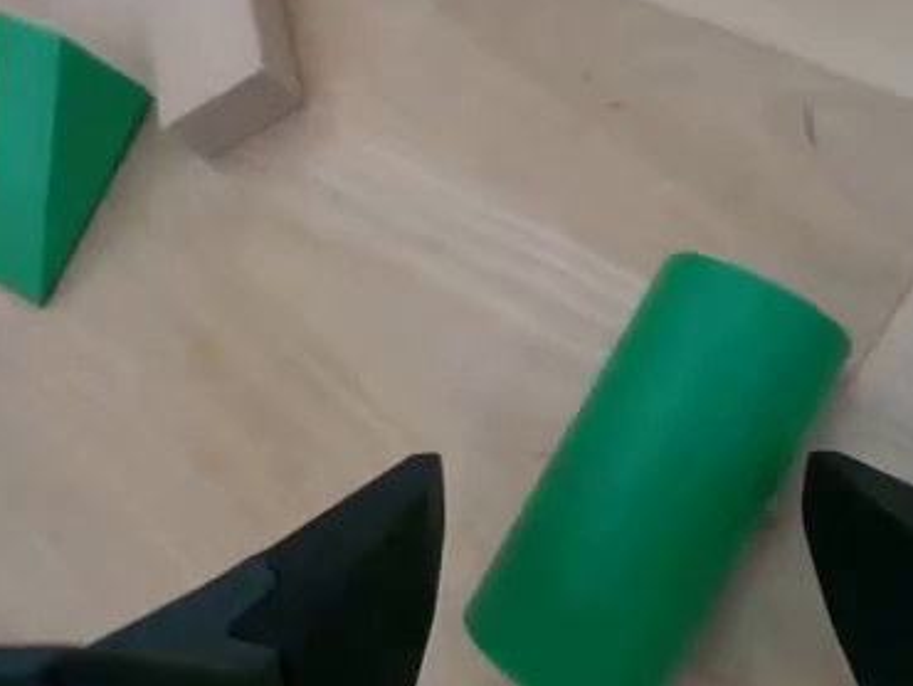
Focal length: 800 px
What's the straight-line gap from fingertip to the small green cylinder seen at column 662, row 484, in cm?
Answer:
About 1.1 cm.
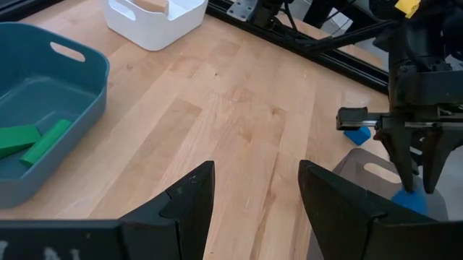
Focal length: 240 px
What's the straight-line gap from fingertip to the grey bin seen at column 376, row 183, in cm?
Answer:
About 31.3 cm.
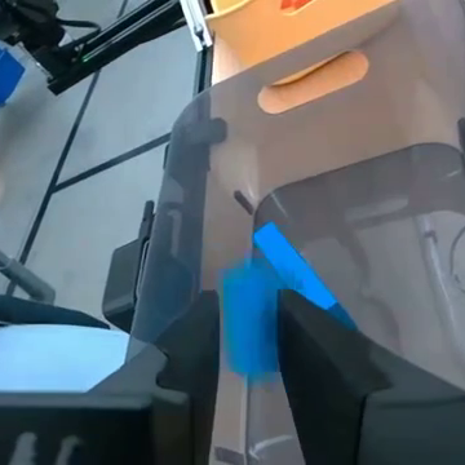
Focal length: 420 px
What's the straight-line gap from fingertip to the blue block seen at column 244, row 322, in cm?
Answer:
About 1.2 cm.
